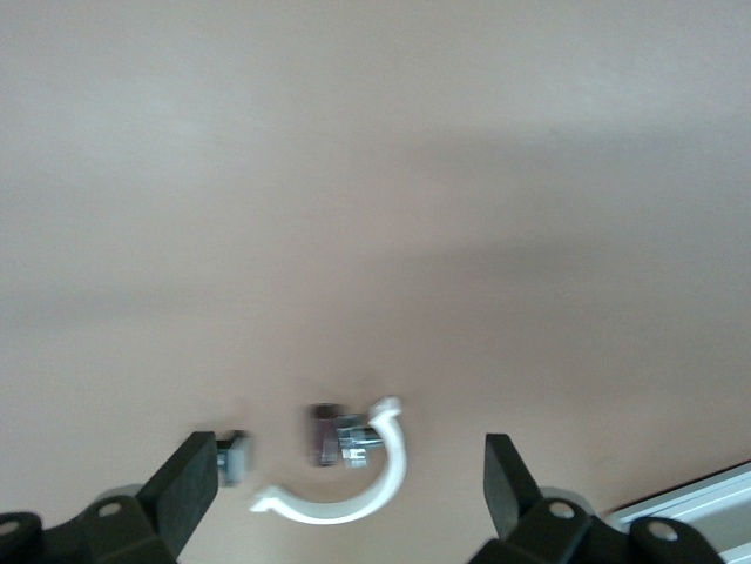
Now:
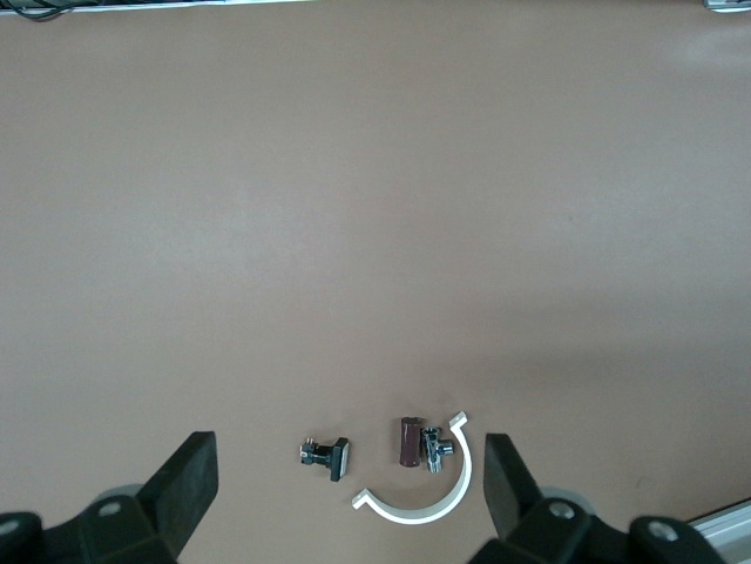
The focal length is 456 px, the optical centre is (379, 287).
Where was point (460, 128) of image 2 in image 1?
out of view
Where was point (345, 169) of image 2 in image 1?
[201, 47]
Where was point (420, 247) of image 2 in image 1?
[329, 177]
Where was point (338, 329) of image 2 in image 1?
[216, 296]
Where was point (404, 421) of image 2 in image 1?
[317, 409]
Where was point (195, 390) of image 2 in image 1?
[24, 381]
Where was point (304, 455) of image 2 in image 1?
hidden
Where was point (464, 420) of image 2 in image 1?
[398, 407]
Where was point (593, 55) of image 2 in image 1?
out of view
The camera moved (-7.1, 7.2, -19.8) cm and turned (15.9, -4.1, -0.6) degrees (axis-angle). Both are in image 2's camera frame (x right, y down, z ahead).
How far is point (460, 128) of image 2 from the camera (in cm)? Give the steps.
Same point in image 1: out of view, so can't triangulate
Depth ≈ 61.7 cm
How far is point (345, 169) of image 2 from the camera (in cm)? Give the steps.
Same point in image 1: (201, 47)
Lens distortion: small
Corrected for the turn = (201, 47) rotated by (-15.9, 4.1, 0.6) degrees = (254, 193)
Disparity in x = 254 - 345 = -91 px
Pixels from centre = 254 - 379 = -125 px
Depth = (focal length * move right - pixels from centre * move ahead) / disparity = (456 * (-7.1) - (-125) * (-19.8)) / (-91) = (-3237.6 - 2475) / (-91) = -5712.6 / (-91) = 62.8 cm
